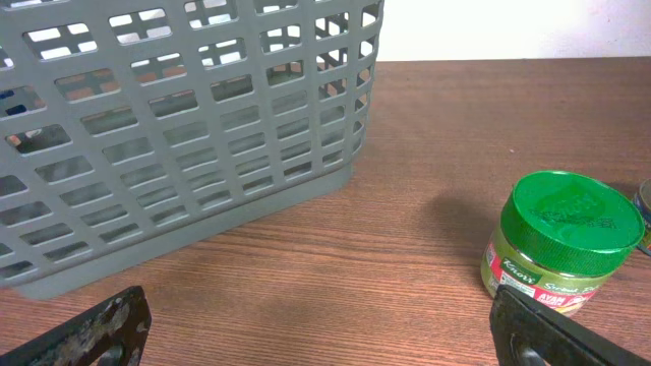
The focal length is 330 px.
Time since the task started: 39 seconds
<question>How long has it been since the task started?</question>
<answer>39 seconds</answer>
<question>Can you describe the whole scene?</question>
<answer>A grey plastic basket with rows of slots stands at the left of a brown, wood-grained tabletop. On the right is a jar with a green lid and a colourful label, with part of another object at the photo's edge beside it. Two dark gripper fingers reach in from the bottom corners.</answer>
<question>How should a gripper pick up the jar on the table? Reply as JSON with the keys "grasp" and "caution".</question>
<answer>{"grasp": "close the jaws around opposite sides of the jar and lift it upright", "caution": "grip firmly enough to prevent slipping, but do not squeeze too hard in case it is glass"}</answer>
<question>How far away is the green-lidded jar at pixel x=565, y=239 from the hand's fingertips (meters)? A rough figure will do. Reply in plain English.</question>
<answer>The distance separating the green-lidded jar at pixel x=565, y=239 from the fingertips is 0.16 m.</answer>
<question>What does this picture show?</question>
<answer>A gripper's view of a wooden-looking table holding a grey plastic basket and a jar with a green lid.</answer>
